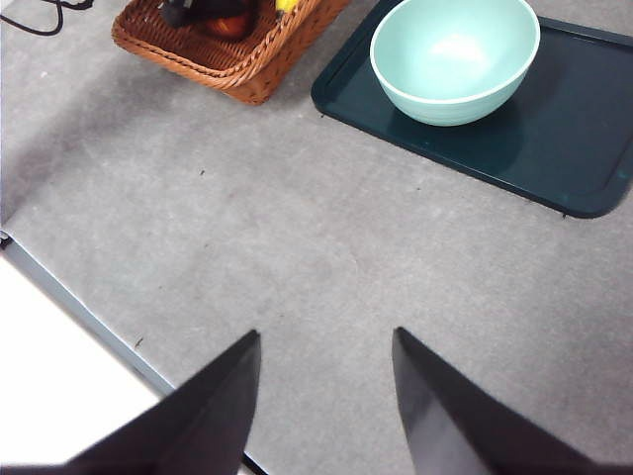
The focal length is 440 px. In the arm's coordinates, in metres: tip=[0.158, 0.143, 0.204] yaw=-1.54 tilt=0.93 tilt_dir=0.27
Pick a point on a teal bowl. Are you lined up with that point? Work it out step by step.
Teal bowl: at (449, 58)
Going straight down, the gripper lands at: (412, 427)
Offset right in the picture ~ 0.060 m
Offset up in the picture ~ 0.287 m
Picture right, in the arm's axes = (cos(yaw), sin(yaw)) = (cos(-1.54), sin(-1.54)) = (0.031, -1.000)
Picture up, in the arm's axes = (-sin(yaw), cos(yaw)) = (1.000, 0.031)
Move = offset right * picture right + offset up * picture up = 0.060 * (0.031, -1.000) + 0.287 * (1.000, 0.031) = (0.289, -0.051) m
New position = tip + move = (0.158, 0.143) + (0.289, -0.051) = (0.447, 0.092) m
Distance to move = sqrt(0.289**2 + (-0.051)**2) = 0.293 m
Lined up (within 0.02 m)? 0.293 >= 0.02, so no
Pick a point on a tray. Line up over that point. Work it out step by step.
Tray: at (555, 147)
Going straight down, the gripper lands at: (412, 427)
Offset right in the picture ~ 0.122 m
Offset up in the picture ~ 0.187 m
Picture right, in the arm's axes = (cos(yaw), sin(yaw)) = (cos(-1.54), sin(-1.54)) = (0.031, -1.000)
Picture up, in the arm's axes = (-sin(yaw), cos(yaw)) = (1.000, 0.031)
Move = offset right * picture right + offset up * picture up = 0.122 * (0.031, -1.000) + 0.187 * (1.000, 0.031) = (0.191, -0.116) m
New position = tip + move = (0.158, 0.143) + (0.191, -0.116) = (0.349, 0.027) m
Distance to move = sqrt(0.191**2 + (-0.116)**2) = 0.223 m
Lined up to begin with (within 0.02 m)? 0.223 >= 0.02, so no
